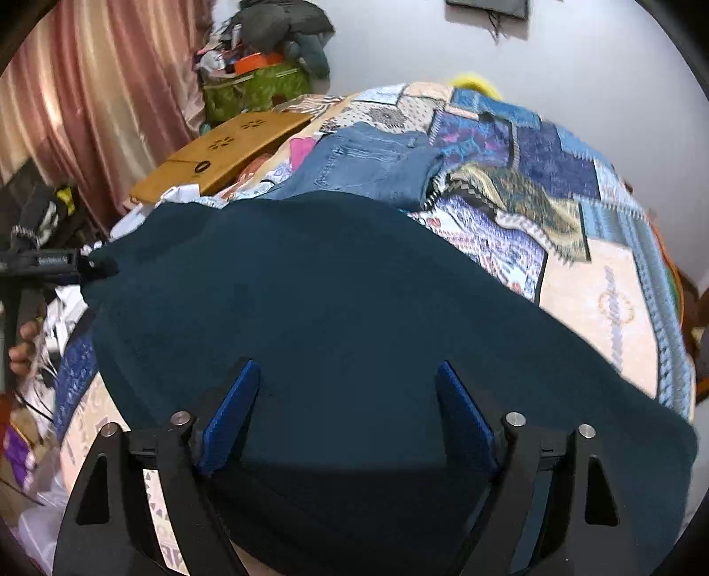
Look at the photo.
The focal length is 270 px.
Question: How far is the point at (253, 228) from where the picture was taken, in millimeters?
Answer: 208 millimeters.

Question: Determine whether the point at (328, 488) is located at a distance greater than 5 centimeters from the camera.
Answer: yes

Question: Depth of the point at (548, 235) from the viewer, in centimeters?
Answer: Close to 27.5 centimeters.

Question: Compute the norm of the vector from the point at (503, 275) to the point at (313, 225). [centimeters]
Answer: Looks like 18.1 centimeters.

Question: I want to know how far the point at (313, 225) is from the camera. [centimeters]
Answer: The point at (313, 225) sits about 20.5 centimeters away.

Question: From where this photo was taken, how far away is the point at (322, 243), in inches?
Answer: Its depth is about 7.5 inches.

